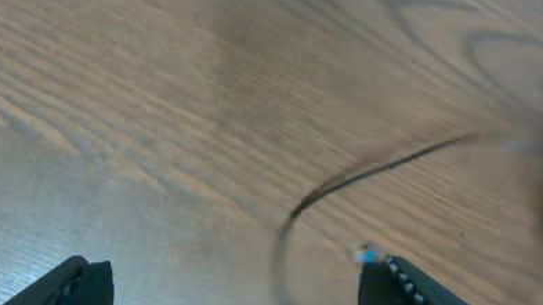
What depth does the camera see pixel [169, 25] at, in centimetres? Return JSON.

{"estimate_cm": 37.9}

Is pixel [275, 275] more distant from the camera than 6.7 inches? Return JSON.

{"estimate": true}

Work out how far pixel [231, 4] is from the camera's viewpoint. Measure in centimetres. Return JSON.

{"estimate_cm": 39.6}

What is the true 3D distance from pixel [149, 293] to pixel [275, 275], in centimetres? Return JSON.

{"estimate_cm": 10.5}

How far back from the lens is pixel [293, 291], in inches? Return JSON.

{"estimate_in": 15.5}

